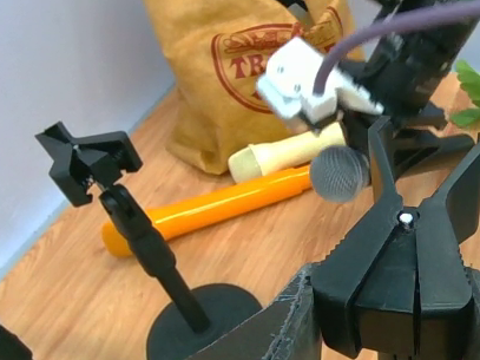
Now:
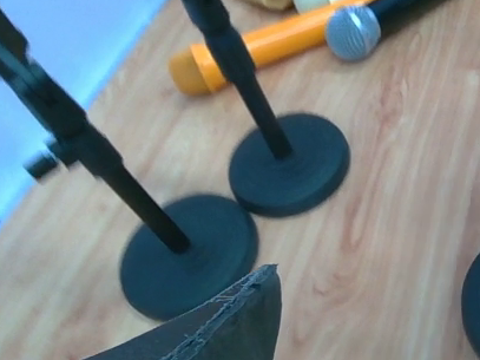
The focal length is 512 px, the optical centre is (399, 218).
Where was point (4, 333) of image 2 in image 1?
out of view
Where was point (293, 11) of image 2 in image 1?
[228, 177]
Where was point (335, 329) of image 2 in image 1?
out of view
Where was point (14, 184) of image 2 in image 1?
out of view
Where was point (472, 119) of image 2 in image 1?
hidden
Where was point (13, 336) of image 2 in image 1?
out of view
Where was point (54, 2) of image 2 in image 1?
out of view
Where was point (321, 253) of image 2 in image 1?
out of view
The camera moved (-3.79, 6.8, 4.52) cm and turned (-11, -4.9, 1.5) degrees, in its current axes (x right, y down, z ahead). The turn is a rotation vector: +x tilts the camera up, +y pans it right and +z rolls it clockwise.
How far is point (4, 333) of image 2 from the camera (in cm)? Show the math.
In image 1: out of view, so can't triangulate
Depth ~ 41.1 cm
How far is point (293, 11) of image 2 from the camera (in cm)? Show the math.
In image 1: (228, 177)
Lens distortion: small
With the camera's turn undone = (228, 177) rotated by (11, 4.9, -1.5) degrees = (268, 82)
Disparity in y = 82 - 11 = 71 px
Pixels from centre = 82 - 218 = -136 px
Depth = (focal length * move down - pixels from centre * move ahead) / disparity = (512 * 6.8 - (-136) * 4.52) / 71 = (3481.6 - (-614.72)) / 71 = 4096.32 / 71 = 57.7 cm
